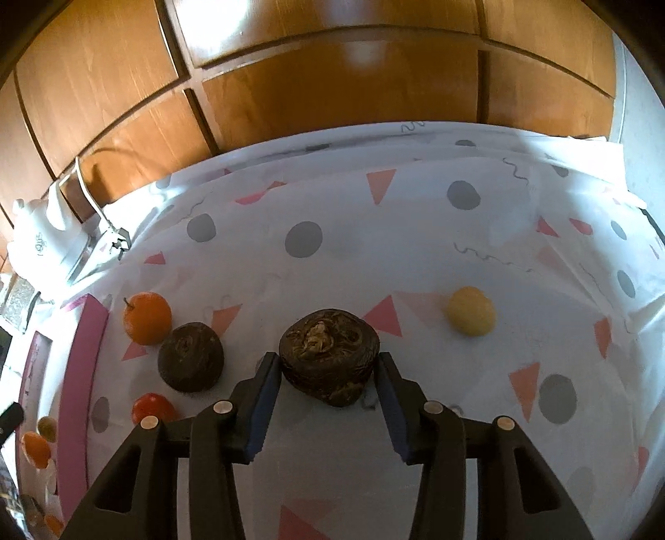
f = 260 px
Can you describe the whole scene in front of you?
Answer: A white cloth printed with grey dots and reddish triangles covers the work surface, with curved wooden panelling behind it. Small round items in orange, red, pale yellow and dark brown are on it, and my black gripper jaws are on either side of one dark wrinkled item. At the left are a pink-edged container with more small items inside and a white kettle-like object.
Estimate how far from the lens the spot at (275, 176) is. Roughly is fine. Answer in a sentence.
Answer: In this image, the depth of the spot at (275, 176) is roughly 26 centimetres.
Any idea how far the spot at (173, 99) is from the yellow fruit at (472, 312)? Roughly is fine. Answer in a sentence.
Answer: A straight line from the spot at (173, 99) to the yellow fruit at (472, 312) would be 41 centimetres long.
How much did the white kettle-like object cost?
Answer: I can't tell from a photo.
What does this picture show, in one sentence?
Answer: A two-jaw black gripper is at a dark, wrinkled, round item above a white patterned cloth, with several other small fruit-like items nearby.
